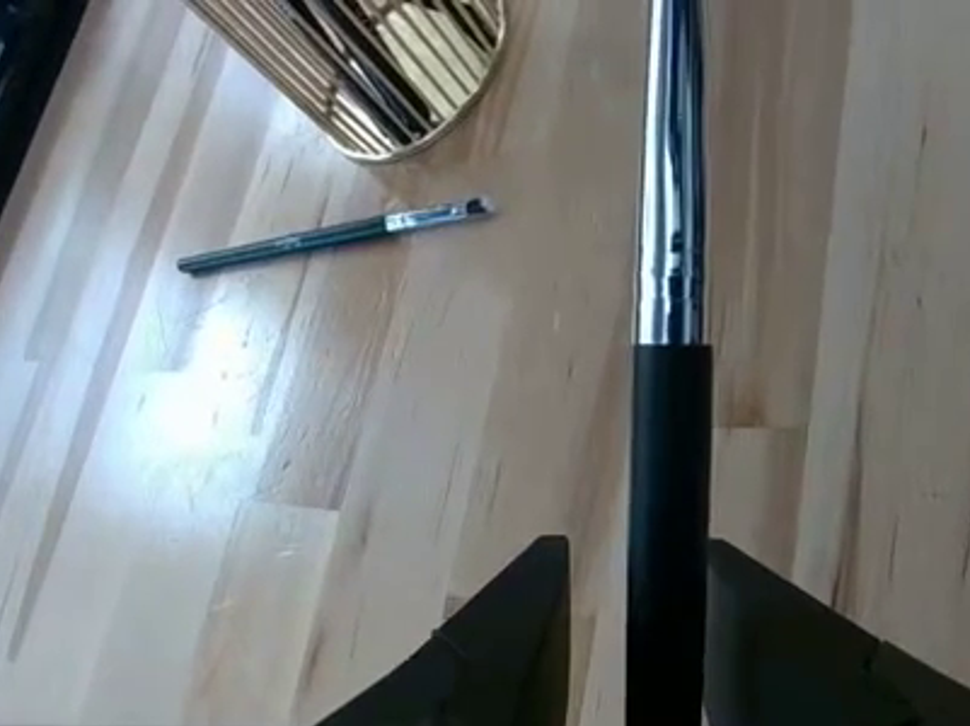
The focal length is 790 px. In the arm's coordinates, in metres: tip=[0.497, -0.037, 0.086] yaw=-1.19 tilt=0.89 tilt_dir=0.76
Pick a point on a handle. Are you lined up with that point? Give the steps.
Handle: pixel (671, 427)
Going straight down, the gripper lands at: (759, 664)
Error right in the image ≈ 0.012 m (measured parallel to the ground, though from here the point appears left of the landing spot)
Error up in the image ≈ 0.010 m
Image right, in the arm's axes = (cos(yaw), sin(yaw)) = (cos(-1.19), sin(-1.19)) = (0.372, -0.928)
Image up, in the arm's axes = (-sin(yaw), cos(yaw)) = (0.928, 0.372)
Move = error right * image right + error up * image up = 0.012 * (0.372, -0.928) + 0.010 * (0.928, 0.372) = (0.014, -0.007) m
Target = tip + move = (0.497, -0.037) + (0.014, -0.007) = (0.511, -0.044) m
Distance to move = sqrt(0.014^2 + (-0.007)^2) = 0.016 m
Lined up (within 0.02 m)? 0.016 < 0.02, so yes
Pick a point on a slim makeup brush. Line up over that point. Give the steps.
Slim makeup brush: pixel (671, 373)
Going straight down, the gripper lands at: (759, 664)
Error right in the image ≈ 0.013 m (measured parallel to the ground, though from here the point appears left of the landing spot)
Error up in the image ≈ 0.015 m
Image right, in the arm's axes = (cos(yaw), sin(yaw)) = (cos(-1.19), sin(-1.19)) = (0.372, -0.928)
Image up, in the arm's axes = (-sin(yaw), cos(yaw)) = (0.928, 0.372)
Move = error right * image right + error up * image up = 0.013 * (0.372, -0.928) + 0.015 * (0.928, 0.372) = (0.019, -0.006) m
Target = tip + move = (0.497, -0.037) + (0.019, -0.006) = (0.516, -0.043) m
Distance to move = sqrt(0.019^2 + (-0.006)^2) = 0.01992 m
Lined up already (within 0.02 m)? 0.01992 < 0.02, so yes
